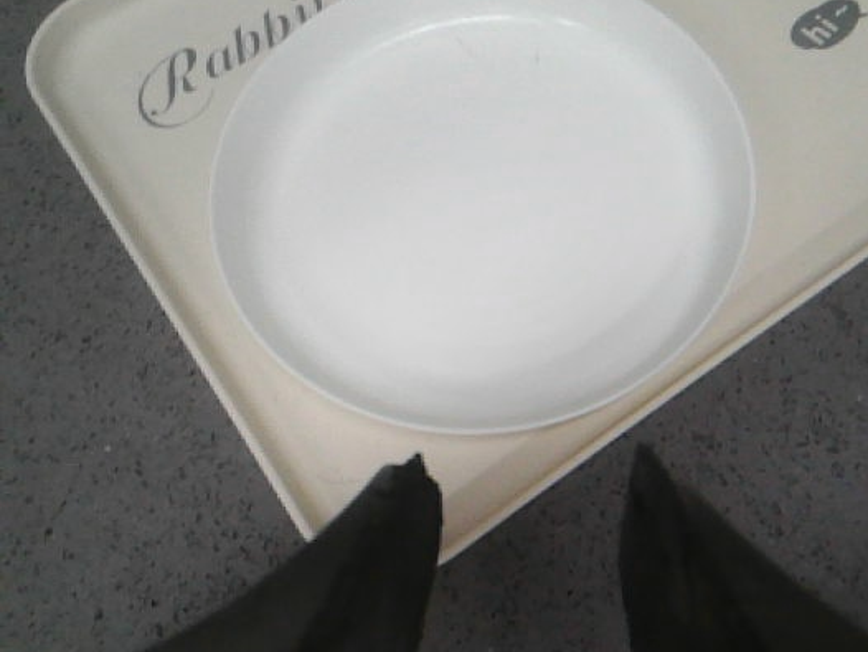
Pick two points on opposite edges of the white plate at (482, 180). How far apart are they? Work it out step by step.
Real span ≈ 18.3 cm
Edges: (213, 205), (751, 205)
Span in pixels = 751 − 213 = 538 px
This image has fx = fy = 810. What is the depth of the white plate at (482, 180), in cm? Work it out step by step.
Distance = focal length × real span ÷ span in pixels = 810 × 18.3 ÷ 538 = 27.6 cm
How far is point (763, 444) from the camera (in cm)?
26.3
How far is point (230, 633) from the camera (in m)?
0.07
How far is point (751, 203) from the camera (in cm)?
27.3
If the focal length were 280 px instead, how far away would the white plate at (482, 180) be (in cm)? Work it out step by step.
Distance = focal length × real span ÷ span in pixels = 280 × 18.3 ÷ 538 = 9.5 cm
